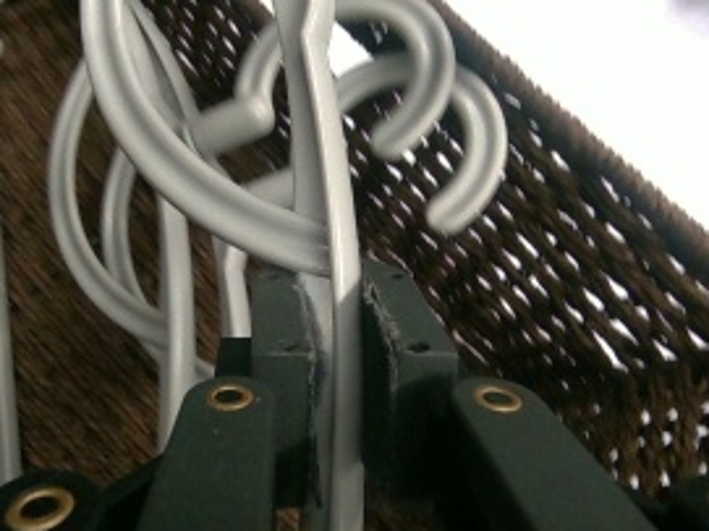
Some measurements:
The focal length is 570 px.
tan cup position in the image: Not visible
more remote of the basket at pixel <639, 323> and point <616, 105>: Point <616, 105>
